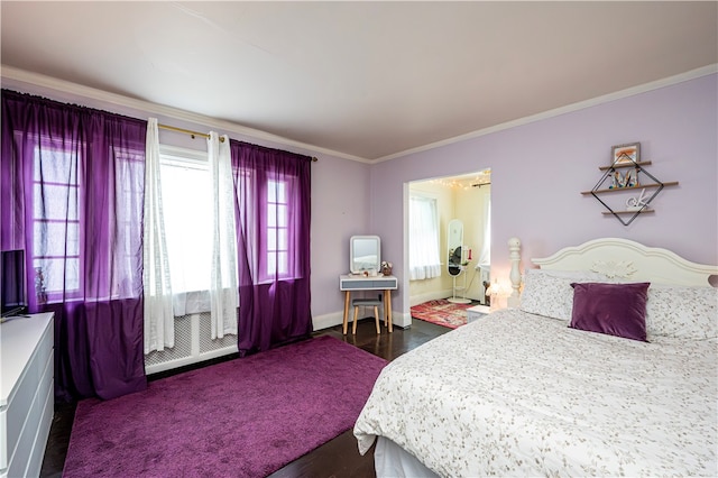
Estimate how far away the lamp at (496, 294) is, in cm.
322.4
